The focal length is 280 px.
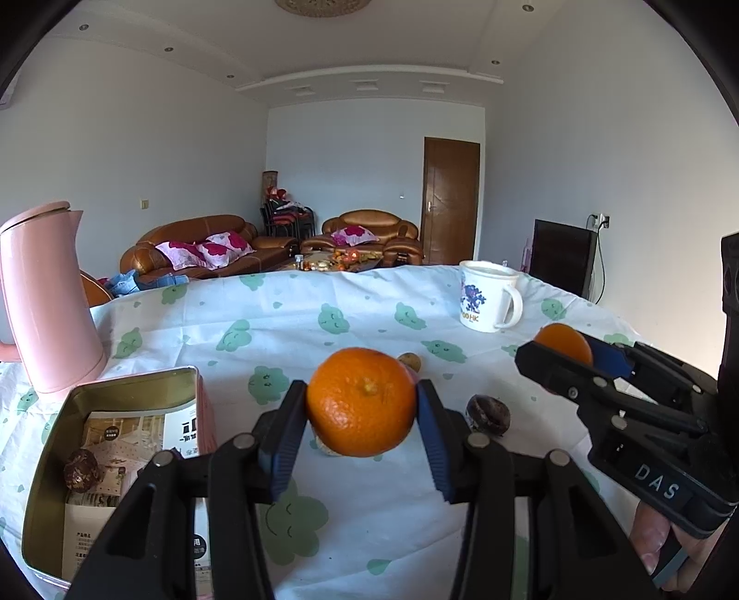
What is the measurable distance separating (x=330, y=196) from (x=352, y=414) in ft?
14.789

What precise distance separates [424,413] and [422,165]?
4.446 metres

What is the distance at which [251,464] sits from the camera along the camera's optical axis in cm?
6.9

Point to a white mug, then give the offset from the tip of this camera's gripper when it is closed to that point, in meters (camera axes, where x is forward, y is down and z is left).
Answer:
(487, 296), offset (0.256, -0.064, -0.186)

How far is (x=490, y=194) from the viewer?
347.3 centimetres

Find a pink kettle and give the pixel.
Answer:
[44, 300]

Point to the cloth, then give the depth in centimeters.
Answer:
(296, 323), 40.5 centimeters

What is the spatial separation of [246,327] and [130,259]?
239.4 centimetres

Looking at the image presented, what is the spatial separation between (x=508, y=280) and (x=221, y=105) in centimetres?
417.5

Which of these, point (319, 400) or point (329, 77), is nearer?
point (319, 400)

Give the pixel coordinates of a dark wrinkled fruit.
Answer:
(82,469)

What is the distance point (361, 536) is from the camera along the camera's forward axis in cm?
13.3

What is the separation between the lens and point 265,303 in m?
0.409

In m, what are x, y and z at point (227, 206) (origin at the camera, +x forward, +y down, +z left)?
(3.364, -1.502, 1.842)

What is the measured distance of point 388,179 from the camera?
3937 mm

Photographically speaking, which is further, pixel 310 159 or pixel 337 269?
pixel 310 159

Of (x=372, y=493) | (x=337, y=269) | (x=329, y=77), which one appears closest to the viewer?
(x=372, y=493)

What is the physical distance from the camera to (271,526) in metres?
0.134

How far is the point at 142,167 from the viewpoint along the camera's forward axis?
73.05 inches

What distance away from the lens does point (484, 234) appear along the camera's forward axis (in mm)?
3810

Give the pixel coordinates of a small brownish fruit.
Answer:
(410, 361)

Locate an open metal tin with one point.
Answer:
(54, 492)

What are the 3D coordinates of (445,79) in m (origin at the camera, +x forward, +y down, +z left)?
(2.608, -3.098, -1.095)
